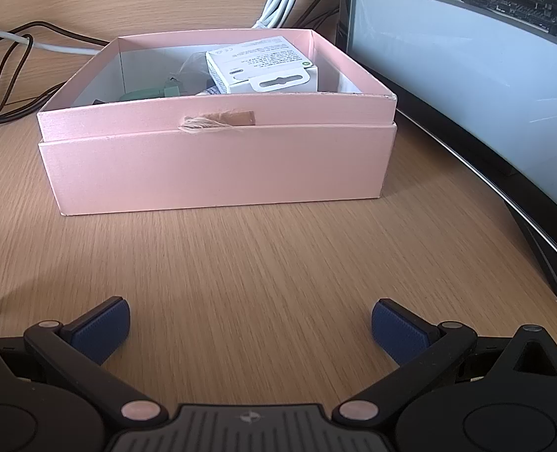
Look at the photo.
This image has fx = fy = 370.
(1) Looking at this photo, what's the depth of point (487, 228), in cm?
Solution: About 21.0 cm
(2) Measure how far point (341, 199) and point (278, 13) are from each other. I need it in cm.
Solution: About 25.6 cm
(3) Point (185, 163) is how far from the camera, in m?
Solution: About 0.188 m
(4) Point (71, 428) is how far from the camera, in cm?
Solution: About 4.6 cm
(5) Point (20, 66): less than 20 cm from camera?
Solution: No
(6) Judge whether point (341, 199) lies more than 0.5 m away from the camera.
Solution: No
